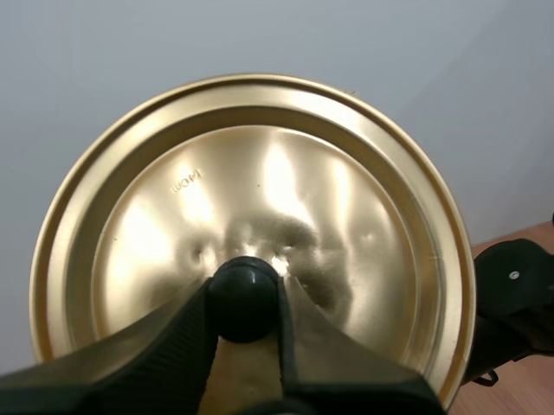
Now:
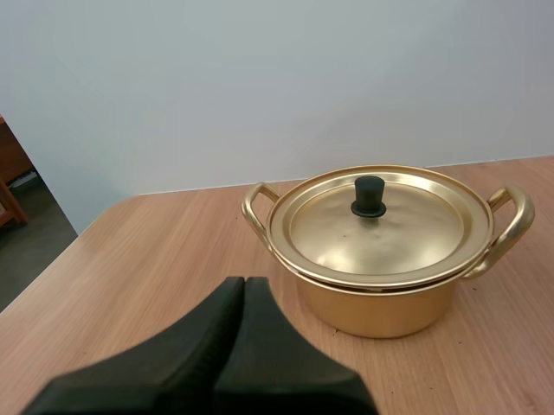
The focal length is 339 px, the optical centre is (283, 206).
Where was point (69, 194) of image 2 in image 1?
out of view
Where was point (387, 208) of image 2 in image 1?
out of view
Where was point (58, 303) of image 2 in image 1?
out of view
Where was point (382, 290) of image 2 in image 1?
out of view
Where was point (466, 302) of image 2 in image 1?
out of view
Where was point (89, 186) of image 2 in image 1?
out of view
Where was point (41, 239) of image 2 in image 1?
out of view
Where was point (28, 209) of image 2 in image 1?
out of view
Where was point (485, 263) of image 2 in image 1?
out of view
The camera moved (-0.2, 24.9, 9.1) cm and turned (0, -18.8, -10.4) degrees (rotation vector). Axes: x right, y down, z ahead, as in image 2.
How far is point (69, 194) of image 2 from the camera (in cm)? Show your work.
Match in image 1: out of view, so can't triangulate
Depth ≈ 55.0 cm
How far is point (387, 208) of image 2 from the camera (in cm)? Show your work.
Match in image 1: out of view, so can't triangulate
Depth ≈ 26.4 cm
